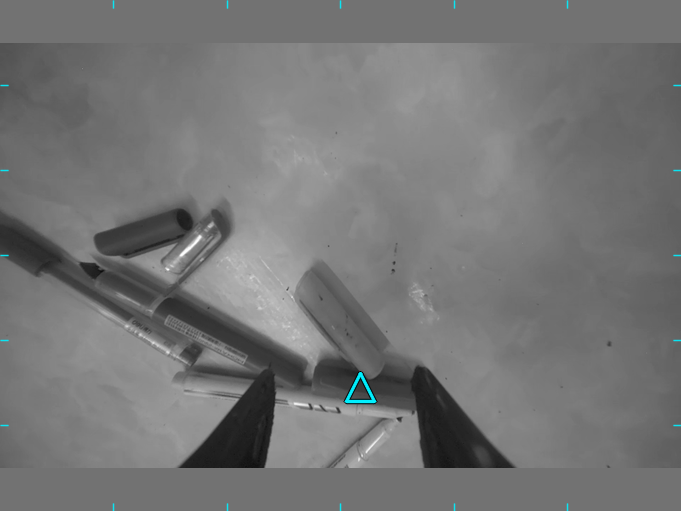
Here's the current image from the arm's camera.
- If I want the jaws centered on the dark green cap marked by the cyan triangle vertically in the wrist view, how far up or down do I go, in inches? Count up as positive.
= -1.1
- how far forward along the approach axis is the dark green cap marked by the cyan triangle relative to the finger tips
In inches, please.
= 0.6
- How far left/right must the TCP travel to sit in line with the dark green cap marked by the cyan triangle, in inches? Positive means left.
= -0.4
